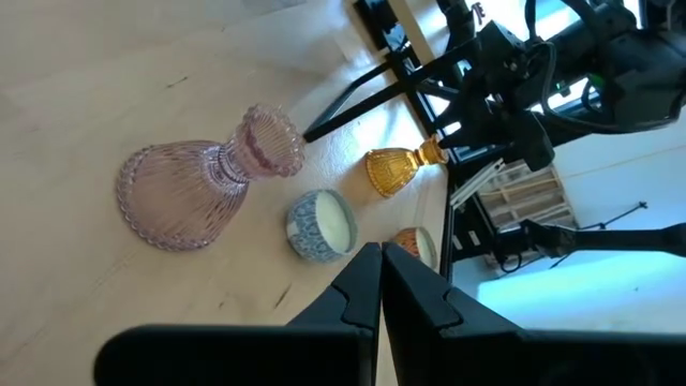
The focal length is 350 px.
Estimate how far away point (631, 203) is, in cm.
249.8
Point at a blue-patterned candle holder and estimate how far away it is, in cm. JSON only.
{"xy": [308, 228], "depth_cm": 27.0}
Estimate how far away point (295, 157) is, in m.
0.181
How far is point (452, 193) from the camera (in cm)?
73.5
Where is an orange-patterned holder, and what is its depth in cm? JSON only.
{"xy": [413, 237], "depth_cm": 41.9}
